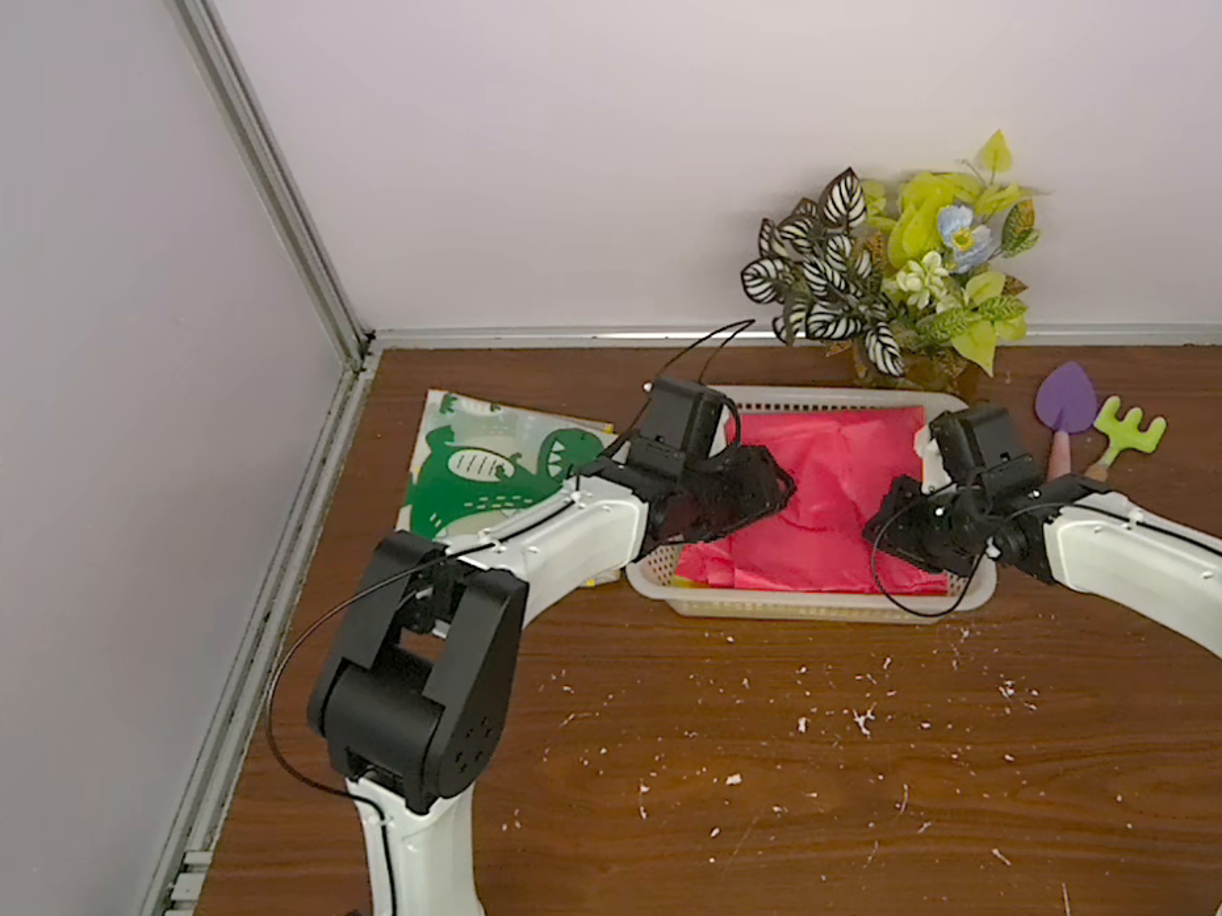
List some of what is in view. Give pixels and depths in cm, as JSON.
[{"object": "artificial potted plant", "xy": [915, 276], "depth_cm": 96.0}]
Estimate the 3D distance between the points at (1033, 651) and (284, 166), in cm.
96.7
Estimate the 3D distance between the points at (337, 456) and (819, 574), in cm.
62.7
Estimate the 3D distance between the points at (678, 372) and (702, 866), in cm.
42.9
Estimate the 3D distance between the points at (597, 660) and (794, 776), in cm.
22.8
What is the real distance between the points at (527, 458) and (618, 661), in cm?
25.2
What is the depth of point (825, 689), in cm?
93.2
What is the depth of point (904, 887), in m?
0.82
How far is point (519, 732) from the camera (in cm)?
90.7
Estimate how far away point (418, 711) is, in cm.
51.6
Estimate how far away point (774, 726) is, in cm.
90.8
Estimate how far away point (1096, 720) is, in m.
0.92
